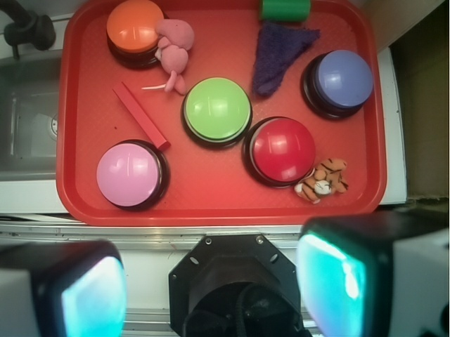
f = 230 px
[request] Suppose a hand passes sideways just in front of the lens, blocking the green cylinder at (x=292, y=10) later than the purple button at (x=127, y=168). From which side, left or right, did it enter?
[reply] left
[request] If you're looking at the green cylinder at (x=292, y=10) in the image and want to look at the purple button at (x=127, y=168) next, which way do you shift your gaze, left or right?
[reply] left
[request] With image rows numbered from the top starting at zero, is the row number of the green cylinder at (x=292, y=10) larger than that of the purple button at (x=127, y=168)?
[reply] no
